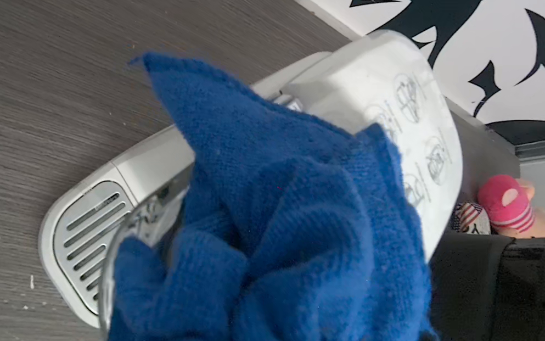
[request] which of the white coffee machine seen at (389, 99) and point (206, 124) does the camera see from farther away
[reply] white coffee machine seen at (389, 99)
[request] distance from camera to point (492, 288)? (in inches) Digits only.
[reply] 12.1
[request] What's the camera depth reading for point (344, 89)? (in inches) Digits only.
[reply] 6.1
[request] Compute the depth of point (71, 329) in camera coordinates. (in inches) Digits only.
[reply] 10.8
[request] Compute the depth of point (93, 158) in camera coordinates. (in inches) Digits only.
[reply] 12.0
[request] Depth of point (67, 291) from the viewer? (in inches) Digits only.
[reply] 10.1
[request] What's the distance from my viewpoint to point (417, 23)? (in inches) Digits only.
[reply] 22.7
